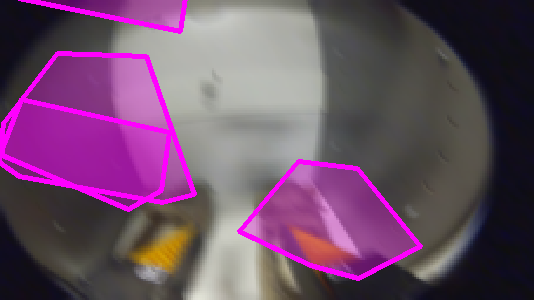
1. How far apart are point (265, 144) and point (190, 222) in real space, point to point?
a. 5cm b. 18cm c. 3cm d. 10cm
b.
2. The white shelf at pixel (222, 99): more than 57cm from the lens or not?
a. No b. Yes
a.
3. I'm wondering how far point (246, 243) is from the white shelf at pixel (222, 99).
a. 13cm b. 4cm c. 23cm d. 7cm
c.
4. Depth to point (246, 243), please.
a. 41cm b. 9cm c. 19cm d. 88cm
c.
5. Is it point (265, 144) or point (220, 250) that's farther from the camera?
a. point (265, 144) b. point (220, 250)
a.
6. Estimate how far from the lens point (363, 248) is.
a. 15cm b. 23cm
a.
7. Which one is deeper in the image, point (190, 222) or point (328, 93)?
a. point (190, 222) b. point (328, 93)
b.
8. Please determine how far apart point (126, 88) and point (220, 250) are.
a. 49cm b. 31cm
b.
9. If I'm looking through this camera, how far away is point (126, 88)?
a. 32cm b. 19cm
b.
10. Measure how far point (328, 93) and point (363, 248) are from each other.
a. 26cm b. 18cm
a.
